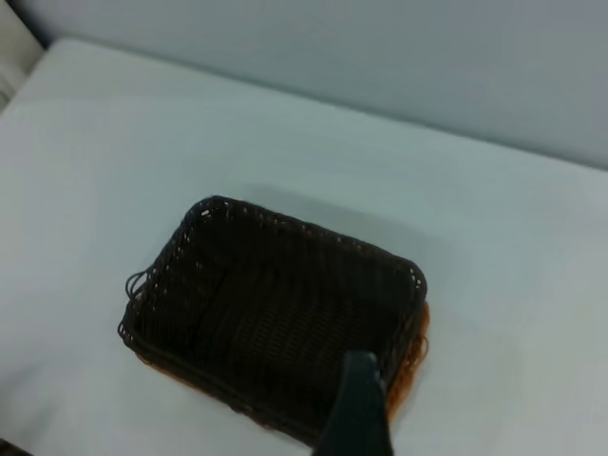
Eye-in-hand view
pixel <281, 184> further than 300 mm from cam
yes
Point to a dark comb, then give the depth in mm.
not in this picture
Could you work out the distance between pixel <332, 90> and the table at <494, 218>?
approx. 297 mm
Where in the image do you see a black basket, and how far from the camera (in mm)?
<275, 313>, 716 mm
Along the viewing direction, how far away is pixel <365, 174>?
approx. 800 mm
